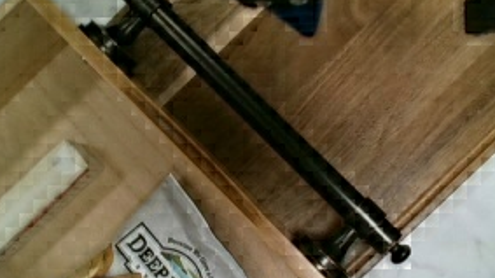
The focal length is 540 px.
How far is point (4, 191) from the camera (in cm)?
45.0
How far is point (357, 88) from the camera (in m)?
0.458
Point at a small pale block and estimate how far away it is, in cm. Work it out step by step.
Pixel: (20, 201)
Opposite edges: (8, 189), (35, 216)
Size in the image = sqrt((35 - 8)**2 + (216 - 189)**2) = 38 px
Physical size ~ 2.9 cm
Distance = focal length * physical size / size in the image = 540 * 2.9 / 38 = 41.2 cm
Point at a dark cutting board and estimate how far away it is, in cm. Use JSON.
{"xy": [432, 111], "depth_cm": 45.1}
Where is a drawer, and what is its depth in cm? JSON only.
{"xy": [4, 126], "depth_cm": 45.5}
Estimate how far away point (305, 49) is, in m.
0.464
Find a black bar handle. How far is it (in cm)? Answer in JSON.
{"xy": [257, 119], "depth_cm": 38.9}
